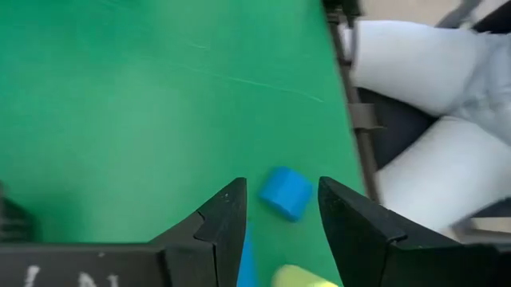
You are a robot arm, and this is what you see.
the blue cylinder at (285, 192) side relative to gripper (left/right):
right
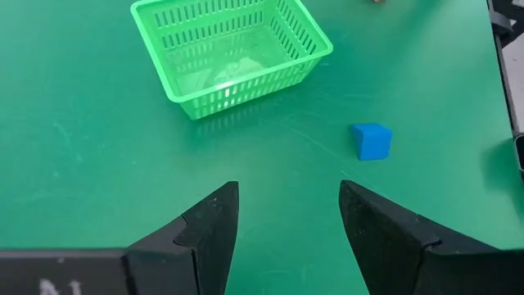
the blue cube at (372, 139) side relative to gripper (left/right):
right
